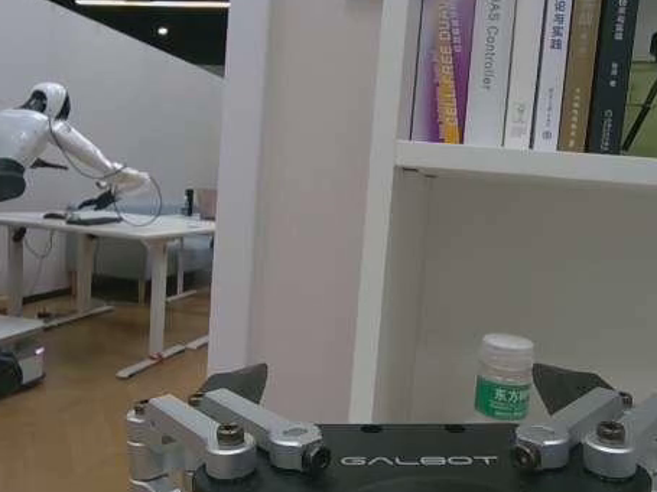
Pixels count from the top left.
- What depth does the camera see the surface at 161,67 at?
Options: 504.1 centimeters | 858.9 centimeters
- 504.1 centimeters
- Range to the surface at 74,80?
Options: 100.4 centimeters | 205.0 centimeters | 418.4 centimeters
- 418.4 centimeters
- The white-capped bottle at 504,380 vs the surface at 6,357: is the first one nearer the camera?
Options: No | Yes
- Yes
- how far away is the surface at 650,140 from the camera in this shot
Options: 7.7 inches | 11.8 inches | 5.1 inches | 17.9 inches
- 17.9 inches
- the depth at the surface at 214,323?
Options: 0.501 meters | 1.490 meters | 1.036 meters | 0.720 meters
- 0.720 meters
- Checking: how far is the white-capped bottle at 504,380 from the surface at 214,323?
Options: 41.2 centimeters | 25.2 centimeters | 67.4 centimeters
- 41.2 centimeters
